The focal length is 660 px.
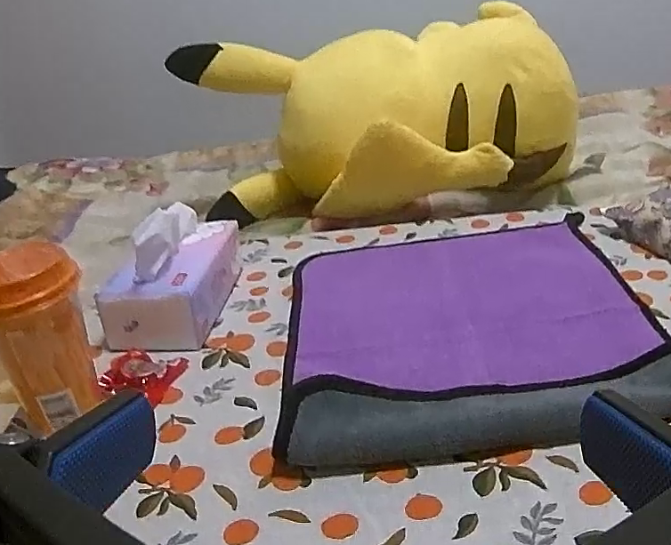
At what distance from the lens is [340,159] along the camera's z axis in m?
0.788

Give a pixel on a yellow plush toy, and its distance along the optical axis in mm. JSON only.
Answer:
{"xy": [420, 117], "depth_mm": 785}

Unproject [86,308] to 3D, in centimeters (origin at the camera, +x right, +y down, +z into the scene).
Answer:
(-26.9, 4.1, 68.0)

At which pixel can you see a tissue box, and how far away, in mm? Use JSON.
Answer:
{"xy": [171, 291], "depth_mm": 540}

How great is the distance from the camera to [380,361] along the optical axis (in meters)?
0.504

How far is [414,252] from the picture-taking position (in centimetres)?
67.3

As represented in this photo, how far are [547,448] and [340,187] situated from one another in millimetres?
450

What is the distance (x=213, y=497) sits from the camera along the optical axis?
1.288ft

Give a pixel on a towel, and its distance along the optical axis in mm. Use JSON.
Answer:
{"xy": [473, 313], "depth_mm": 549}

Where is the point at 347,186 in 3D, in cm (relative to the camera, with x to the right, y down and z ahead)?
(1.4, -10.0, 76.3)

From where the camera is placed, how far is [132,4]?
5.785 ft

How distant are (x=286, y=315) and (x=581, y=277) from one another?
0.272 metres

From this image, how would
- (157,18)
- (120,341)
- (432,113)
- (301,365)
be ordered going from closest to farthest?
(301,365) → (120,341) → (432,113) → (157,18)

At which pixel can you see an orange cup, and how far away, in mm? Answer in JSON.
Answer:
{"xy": [33, 331], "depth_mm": 402}

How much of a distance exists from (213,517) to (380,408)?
0.126 metres

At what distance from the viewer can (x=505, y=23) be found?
0.803 m

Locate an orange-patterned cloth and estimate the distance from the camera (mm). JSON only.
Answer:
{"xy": [367, 508], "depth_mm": 370}

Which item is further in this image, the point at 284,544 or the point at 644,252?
the point at 644,252

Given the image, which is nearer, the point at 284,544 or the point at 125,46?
the point at 284,544

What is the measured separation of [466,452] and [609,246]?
337 millimetres

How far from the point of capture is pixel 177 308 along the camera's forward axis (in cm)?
54.2

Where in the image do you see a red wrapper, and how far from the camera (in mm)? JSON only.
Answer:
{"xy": [140, 371], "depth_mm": 509}

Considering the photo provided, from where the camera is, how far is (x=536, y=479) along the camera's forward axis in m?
0.371
